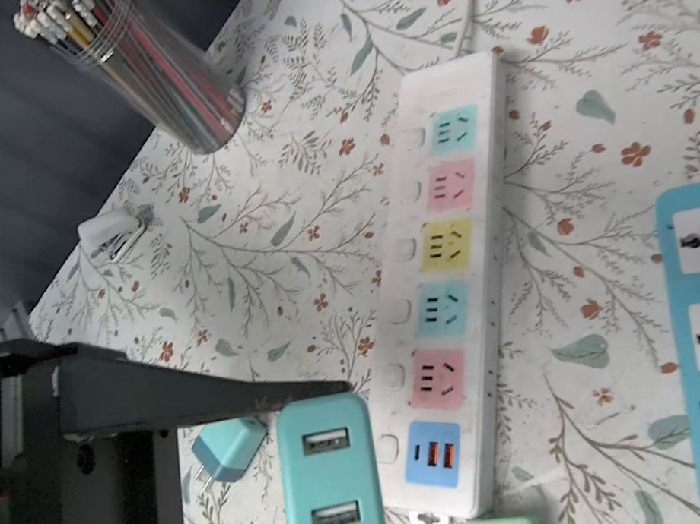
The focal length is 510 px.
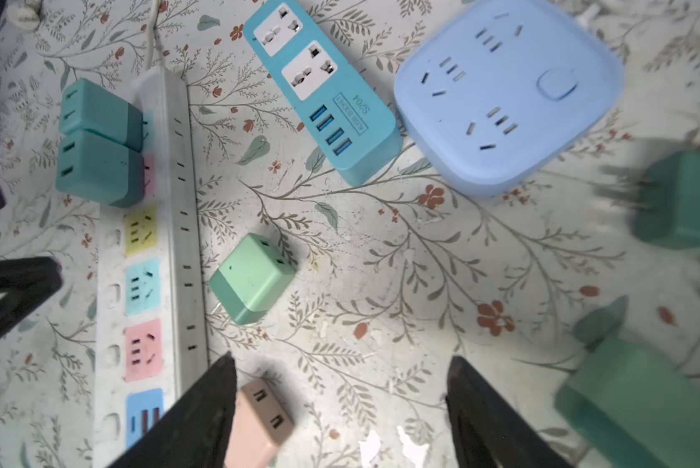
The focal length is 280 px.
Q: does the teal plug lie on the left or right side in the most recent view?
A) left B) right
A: A)
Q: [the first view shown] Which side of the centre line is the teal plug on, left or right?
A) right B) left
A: B)
